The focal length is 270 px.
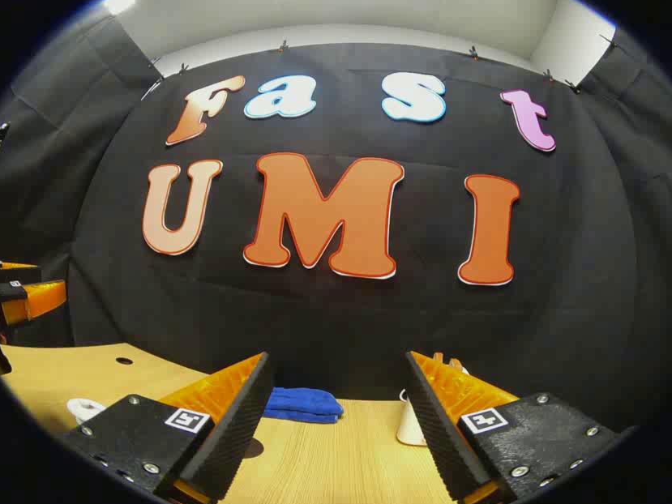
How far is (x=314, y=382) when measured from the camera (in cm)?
54.0

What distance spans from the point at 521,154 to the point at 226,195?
810mm

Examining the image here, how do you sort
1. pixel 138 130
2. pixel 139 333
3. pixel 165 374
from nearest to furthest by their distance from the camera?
pixel 165 374, pixel 139 333, pixel 138 130

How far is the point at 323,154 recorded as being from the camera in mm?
591

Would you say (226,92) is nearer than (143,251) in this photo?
No

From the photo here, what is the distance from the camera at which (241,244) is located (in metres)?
0.561

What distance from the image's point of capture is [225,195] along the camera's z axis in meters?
0.582

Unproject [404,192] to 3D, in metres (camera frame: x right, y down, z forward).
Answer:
(0.153, -0.149, 0.546)

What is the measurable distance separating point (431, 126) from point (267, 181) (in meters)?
0.466

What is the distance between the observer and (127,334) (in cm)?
54.8

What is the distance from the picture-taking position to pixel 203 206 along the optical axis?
58.1 cm

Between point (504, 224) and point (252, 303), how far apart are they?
0.610 meters

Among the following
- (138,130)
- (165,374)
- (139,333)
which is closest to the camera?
(165,374)

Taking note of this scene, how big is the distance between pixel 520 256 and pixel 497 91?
0.691m

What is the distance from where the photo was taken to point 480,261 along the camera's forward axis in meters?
0.498

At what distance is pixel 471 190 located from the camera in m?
0.528

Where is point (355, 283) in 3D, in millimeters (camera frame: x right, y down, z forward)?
(40, 73, 528)

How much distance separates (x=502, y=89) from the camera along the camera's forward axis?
622mm

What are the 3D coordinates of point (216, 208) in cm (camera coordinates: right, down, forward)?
(-29.5, -11.9, 57.9)

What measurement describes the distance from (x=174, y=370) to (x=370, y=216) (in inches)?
26.22

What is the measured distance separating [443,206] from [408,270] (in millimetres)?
181

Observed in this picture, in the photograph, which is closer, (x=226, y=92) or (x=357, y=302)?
(x=357, y=302)
